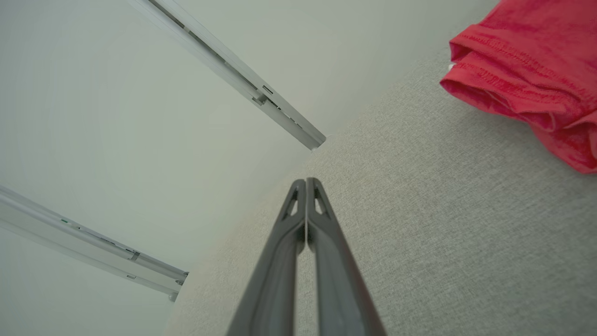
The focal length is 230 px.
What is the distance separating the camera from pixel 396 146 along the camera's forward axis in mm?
271

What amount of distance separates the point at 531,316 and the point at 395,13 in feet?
2.25

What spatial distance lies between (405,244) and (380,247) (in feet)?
0.08

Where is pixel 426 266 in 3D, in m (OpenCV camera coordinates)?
(0.097, 0.077, 0.172)

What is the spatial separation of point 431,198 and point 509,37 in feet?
0.44

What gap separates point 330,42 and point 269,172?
0.49 metres

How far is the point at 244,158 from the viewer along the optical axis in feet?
2.78

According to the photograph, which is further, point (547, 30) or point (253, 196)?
point (253, 196)

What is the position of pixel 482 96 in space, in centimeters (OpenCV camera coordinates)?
(14.4, -5.4, 17.6)

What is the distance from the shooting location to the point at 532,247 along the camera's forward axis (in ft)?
0.43

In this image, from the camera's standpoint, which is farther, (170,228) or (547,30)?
(170,228)

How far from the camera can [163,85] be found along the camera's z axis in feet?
2.33

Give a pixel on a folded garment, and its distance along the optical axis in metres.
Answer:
[536, 74], 0.144 metres

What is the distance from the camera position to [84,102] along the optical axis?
0.73m

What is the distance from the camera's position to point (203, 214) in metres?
1.00

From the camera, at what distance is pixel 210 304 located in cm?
40.4

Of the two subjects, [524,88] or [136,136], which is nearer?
[524,88]

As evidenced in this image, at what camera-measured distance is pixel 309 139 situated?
806mm
